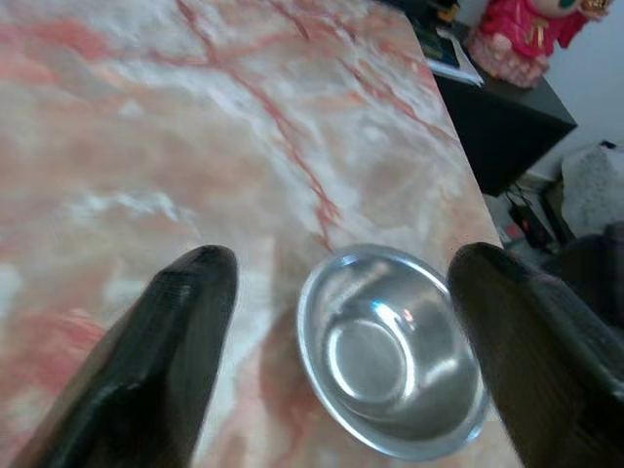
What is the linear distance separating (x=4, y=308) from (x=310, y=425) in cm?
17.0

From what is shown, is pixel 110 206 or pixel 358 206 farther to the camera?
pixel 358 206

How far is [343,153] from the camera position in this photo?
0.380m

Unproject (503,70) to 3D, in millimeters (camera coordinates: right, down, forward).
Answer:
(542, -471, 1124)

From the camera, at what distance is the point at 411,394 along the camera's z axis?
246 mm

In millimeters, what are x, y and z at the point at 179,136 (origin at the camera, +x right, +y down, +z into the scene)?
(-108, -78, 314)

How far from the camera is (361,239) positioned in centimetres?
31.8

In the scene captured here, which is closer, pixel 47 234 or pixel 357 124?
pixel 47 234

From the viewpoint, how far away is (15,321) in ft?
0.647

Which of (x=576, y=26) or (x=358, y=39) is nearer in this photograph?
(x=358, y=39)

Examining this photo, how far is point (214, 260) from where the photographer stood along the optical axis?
9.0 cm

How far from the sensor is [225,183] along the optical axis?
0.991ft

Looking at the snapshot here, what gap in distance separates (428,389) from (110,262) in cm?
20.8

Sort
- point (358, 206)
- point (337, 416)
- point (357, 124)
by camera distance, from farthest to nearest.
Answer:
point (357, 124), point (358, 206), point (337, 416)

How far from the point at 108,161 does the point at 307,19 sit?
0.377 metres

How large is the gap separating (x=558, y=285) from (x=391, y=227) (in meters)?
0.269

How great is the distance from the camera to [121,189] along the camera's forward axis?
265 mm

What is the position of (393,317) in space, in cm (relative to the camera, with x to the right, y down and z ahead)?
(5.4, 5.8, 27.5)

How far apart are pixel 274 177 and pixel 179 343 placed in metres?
0.271

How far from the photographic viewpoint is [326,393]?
0.194 metres

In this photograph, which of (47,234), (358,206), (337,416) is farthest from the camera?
(358,206)

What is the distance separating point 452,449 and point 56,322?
8.43 inches

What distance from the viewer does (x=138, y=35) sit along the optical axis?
374 millimetres
